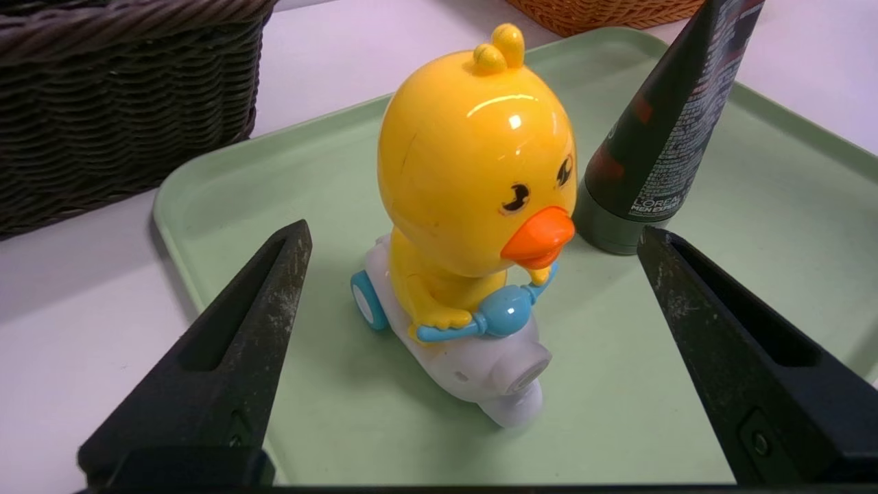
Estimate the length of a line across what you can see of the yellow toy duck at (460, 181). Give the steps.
Actual size ≈ 4.9 cm
Edge pixels: (385, 207), (574, 144)
Size in the image = √((574 - 385)² + (207 - 144)²) = 199 px
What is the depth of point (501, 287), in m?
0.145
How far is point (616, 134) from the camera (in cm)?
18.4
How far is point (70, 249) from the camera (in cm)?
20.3
